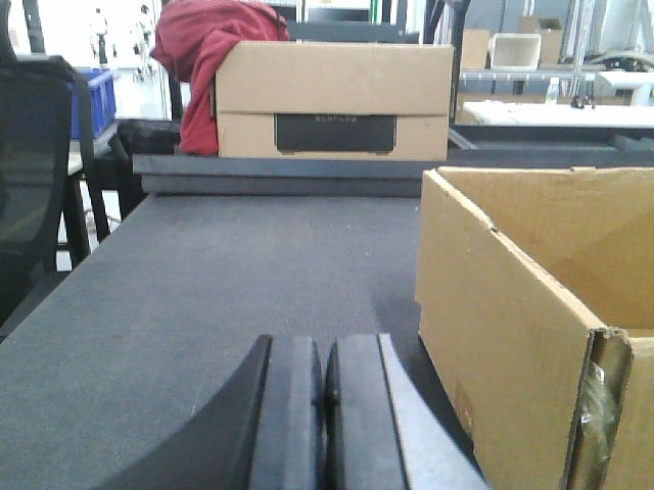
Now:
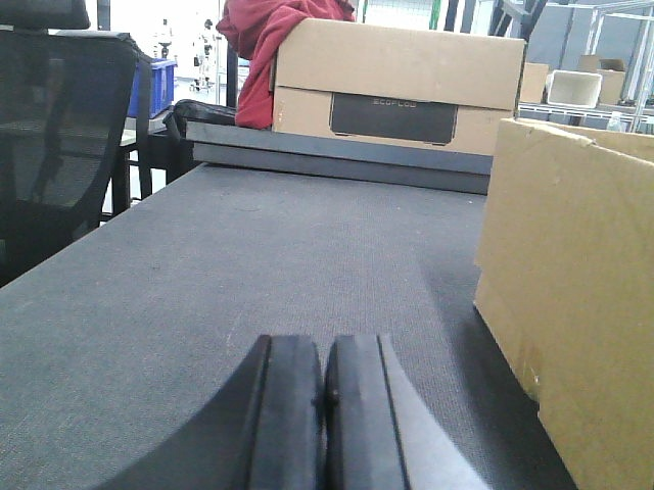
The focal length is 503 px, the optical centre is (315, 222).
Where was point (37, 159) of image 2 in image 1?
out of view
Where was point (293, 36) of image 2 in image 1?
[229, 61]
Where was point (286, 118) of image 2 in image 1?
[232, 142]
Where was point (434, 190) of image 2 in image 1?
[382, 198]
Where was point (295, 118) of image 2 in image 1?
[241, 141]
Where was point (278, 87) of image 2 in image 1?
[220, 112]
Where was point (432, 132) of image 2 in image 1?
[375, 142]
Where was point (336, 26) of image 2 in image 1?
[270, 47]
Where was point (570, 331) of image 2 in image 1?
[489, 390]
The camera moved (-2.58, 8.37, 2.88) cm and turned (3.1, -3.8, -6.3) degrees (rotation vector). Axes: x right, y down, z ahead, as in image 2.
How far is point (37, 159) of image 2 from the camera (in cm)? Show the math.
Match in image 1: out of view, so can't triangulate
Estimated depth ≈ 100.5 cm
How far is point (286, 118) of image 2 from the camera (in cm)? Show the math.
Match in image 1: (232, 142)
Lens distortion: small
Without the rotation = (232, 142) rotated by (-3.1, 3.8, 6.3) degrees = (274, 164)
Shift in y = 164 - 118 = 46 px
Pixels from centre = 164 - 222 = -58 px
Depth = (focal length × move down - pixels from centre × move ahead) / shift = (503 × 8.37 - (-58) × 2.88) / 46 = (4210.11 - (-167.04)) / 46 = 4377.15 / 46 = 95.2 cm
